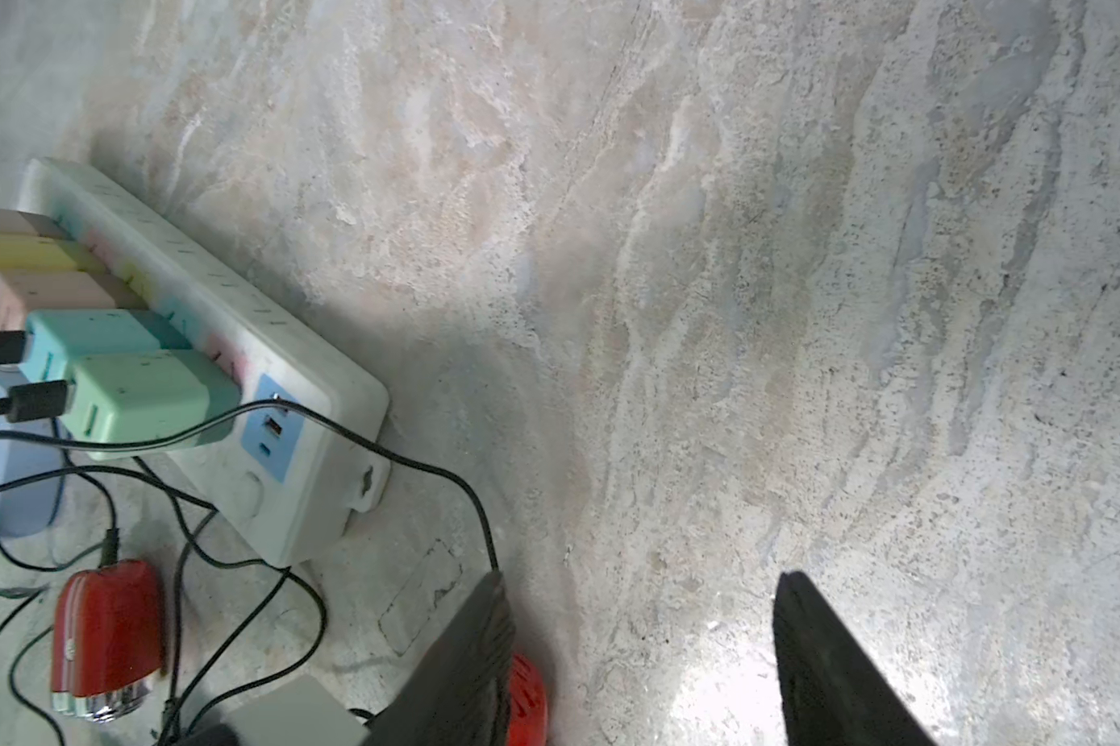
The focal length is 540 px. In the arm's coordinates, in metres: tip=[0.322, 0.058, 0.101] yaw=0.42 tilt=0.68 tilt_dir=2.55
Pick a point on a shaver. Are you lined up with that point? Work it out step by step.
Shaver: at (526, 714)
Where the gripper would land if lowered vertically: (750, 485)
Offset right in the image ≈ -0.078 m
Offset up in the image ≈ -0.078 m
Image right, in the arm's axes = (cos(yaw), sin(yaw)) = (cos(0.42), sin(0.42)) = (0.913, 0.408)
Image up, in the arm's axes = (-sin(yaw), cos(yaw)) = (-0.408, 0.913)
Move = offset right × image right + offset up × image up = -0.078 × (0.913, 0.408) + (-0.078) × (-0.408, 0.913) = (-0.039, -0.103) m
Goal = tip + move = (0.322, 0.058) + (-0.039, -0.103) = (0.283, -0.045) m
Length of the move = √((-0.039)² + (-0.103)²) = 0.110 m
Lined up (within 0.02 m)? 0.110 ≥ 0.02, so no
